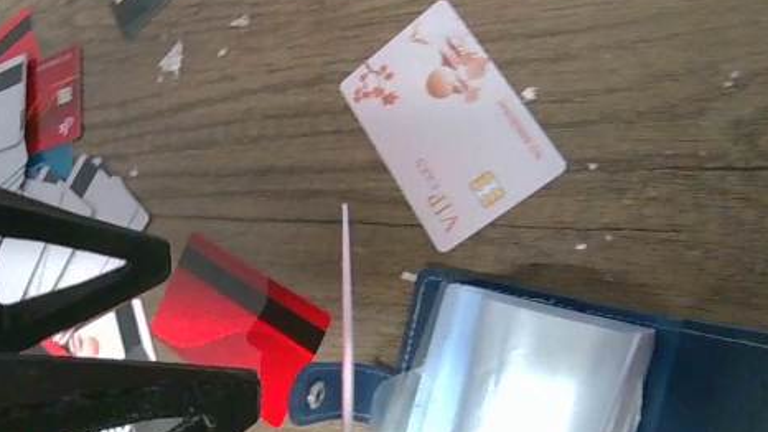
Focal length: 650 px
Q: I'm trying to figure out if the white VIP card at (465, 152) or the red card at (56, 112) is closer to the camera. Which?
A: the white VIP card
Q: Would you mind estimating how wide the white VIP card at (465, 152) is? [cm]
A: 5.4 centimeters
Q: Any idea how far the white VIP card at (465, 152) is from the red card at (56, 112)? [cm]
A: 23.6 centimeters
